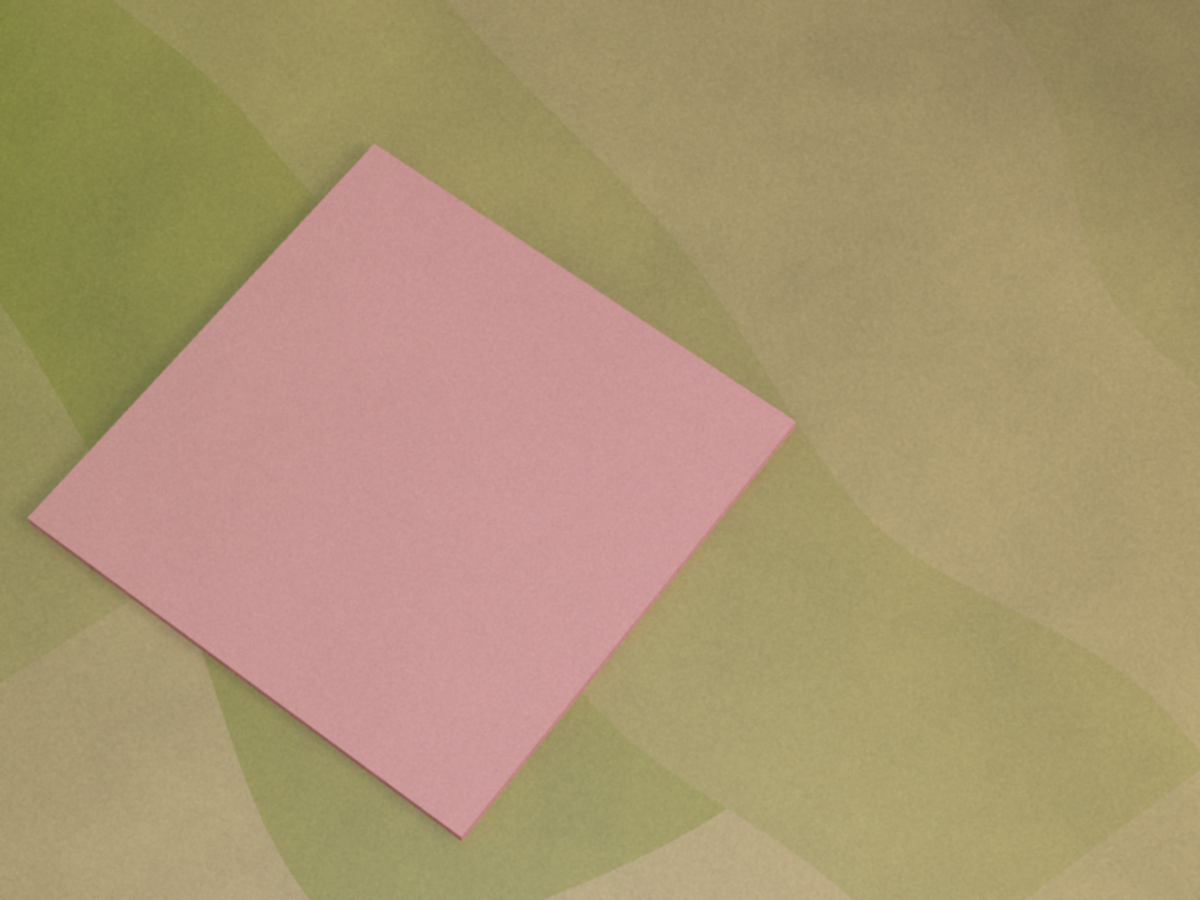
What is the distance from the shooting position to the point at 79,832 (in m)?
0.384

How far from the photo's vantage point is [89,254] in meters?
0.424

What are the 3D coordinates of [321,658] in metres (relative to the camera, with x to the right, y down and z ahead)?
(-0.040, 0.030, 0.393)

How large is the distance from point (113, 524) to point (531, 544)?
0.061 metres

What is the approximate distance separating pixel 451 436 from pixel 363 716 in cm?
4.6

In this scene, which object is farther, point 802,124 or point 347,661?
point 802,124

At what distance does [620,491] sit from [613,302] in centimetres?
3.2

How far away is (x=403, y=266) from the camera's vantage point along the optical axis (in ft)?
1.382

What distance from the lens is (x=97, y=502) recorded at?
40.3 centimetres

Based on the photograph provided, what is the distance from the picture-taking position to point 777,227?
16.82 inches

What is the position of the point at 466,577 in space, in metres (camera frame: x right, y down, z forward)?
(-0.019, 0.019, 0.399)

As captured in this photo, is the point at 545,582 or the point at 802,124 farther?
the point at 802,124

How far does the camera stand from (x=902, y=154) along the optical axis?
0.433 metres

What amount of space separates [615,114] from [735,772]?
0.111m

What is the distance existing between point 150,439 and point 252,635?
1.40 inches

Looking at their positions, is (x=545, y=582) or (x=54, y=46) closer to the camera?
(x=545, y=582)

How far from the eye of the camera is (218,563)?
0.399 meters

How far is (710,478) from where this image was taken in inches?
15.97

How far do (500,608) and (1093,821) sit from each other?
0.090 metres

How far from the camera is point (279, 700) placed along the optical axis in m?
0.390

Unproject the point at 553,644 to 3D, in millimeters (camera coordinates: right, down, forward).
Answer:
(-7, 28, 394)
